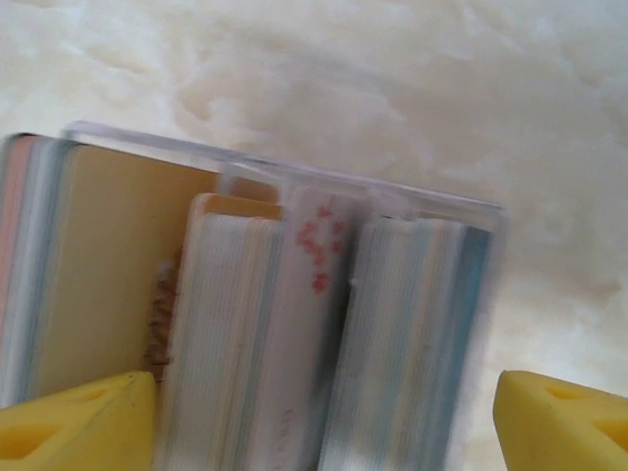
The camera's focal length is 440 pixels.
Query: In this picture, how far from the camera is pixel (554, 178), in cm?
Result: 14.8 centimeters
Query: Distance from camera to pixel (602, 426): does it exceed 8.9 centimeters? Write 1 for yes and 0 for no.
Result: 0
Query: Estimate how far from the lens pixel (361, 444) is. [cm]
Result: 10.0 centimeters
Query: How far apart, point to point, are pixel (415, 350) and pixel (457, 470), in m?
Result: 0.086 meters
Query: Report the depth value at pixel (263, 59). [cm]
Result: 15.3 centimeters
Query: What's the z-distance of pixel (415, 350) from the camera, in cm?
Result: 9.8 centimeters
